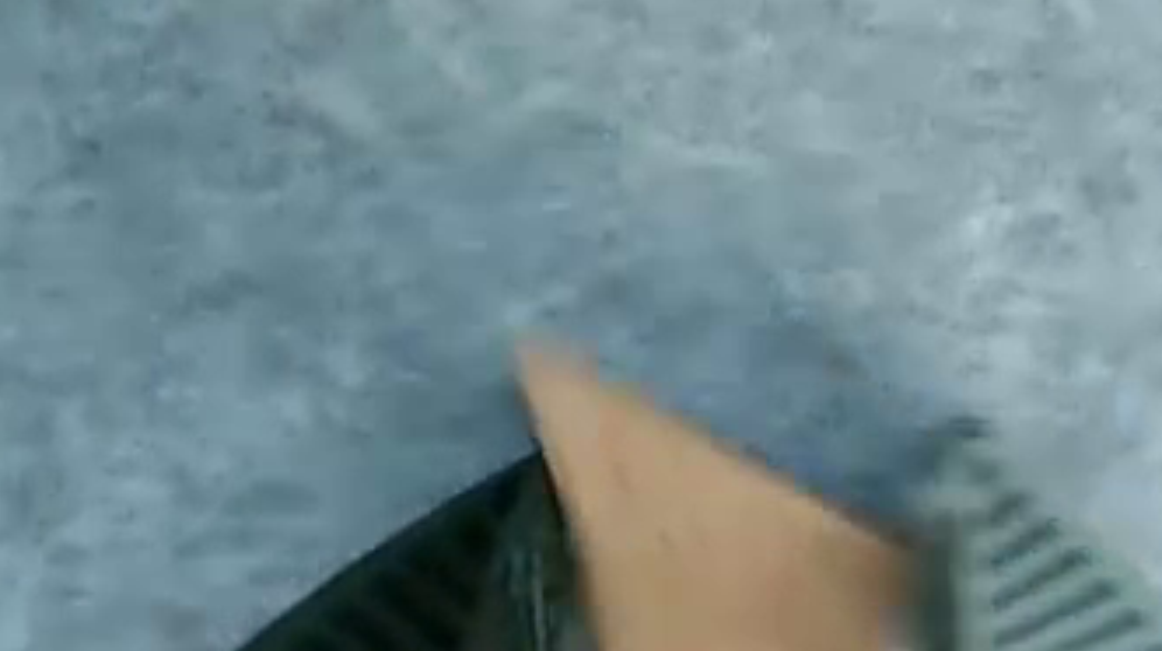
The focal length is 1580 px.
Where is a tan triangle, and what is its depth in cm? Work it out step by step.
Pixel: (719, 621)
Edge pixels: (597, 639), (913, 561)
Size in the image = √((913 − 597)² + (639 − 561)²) = 325 px
Actual size ≈ 2.5 cm
Depth = focal length × actual size / size in the image = 1580 × 2.5 / 325 = 12.2 cm
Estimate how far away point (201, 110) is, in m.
0.12
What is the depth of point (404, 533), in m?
0.12
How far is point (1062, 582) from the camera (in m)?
0.11
